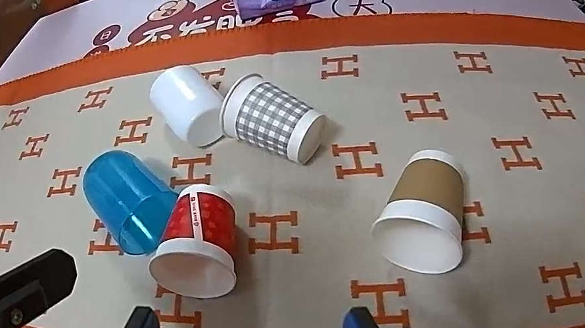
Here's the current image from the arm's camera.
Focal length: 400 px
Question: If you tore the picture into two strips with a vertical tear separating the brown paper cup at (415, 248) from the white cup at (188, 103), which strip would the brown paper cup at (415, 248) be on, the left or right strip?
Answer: right

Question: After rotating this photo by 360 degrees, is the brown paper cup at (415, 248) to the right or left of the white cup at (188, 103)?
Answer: right

